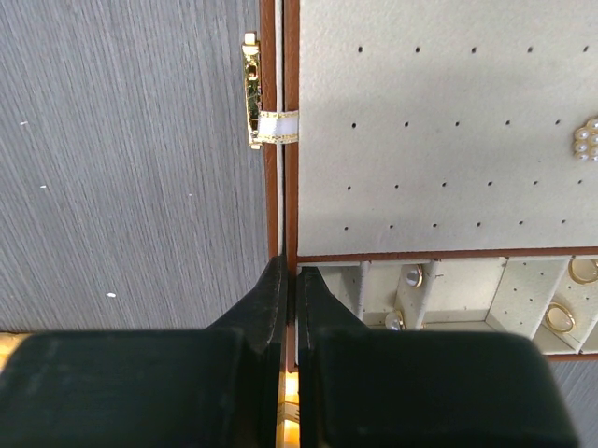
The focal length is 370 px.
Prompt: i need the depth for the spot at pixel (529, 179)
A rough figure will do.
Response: 11 centimeters

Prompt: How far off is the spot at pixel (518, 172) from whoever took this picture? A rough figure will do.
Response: 11 centimeters

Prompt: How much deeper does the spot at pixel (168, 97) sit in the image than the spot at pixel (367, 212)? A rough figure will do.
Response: 6 centimeters

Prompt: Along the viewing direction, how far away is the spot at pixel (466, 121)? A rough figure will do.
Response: 10 centimeters

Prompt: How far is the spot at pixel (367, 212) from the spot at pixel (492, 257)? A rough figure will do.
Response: 5 centimeters

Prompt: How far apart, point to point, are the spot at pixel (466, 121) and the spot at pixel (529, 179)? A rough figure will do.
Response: 3 centimeters

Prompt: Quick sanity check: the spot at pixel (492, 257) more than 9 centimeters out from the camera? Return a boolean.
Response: True

